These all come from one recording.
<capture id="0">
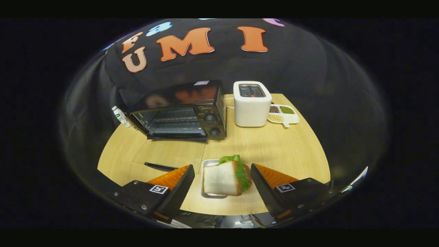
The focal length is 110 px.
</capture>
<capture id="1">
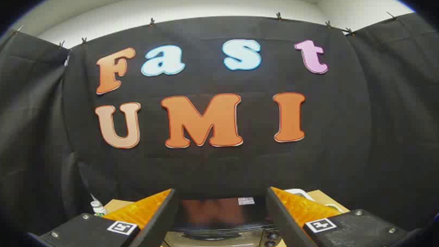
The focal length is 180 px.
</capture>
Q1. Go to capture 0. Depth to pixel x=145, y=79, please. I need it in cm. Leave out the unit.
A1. 65.5

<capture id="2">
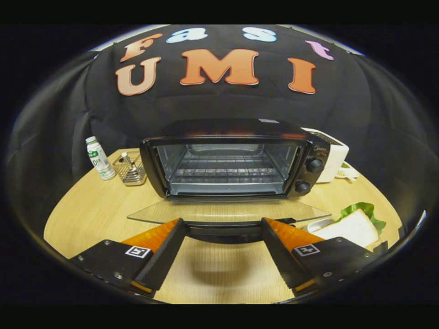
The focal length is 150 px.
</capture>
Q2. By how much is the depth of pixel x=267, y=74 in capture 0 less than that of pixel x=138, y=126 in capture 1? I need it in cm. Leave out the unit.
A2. 18.6

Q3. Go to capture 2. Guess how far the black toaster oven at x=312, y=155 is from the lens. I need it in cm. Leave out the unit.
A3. 25.0

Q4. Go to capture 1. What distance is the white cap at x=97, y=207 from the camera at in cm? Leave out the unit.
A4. 45.5

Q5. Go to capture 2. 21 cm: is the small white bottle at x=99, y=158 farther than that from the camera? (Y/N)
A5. Y

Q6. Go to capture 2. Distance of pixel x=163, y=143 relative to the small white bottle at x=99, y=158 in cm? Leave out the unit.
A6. 33.0

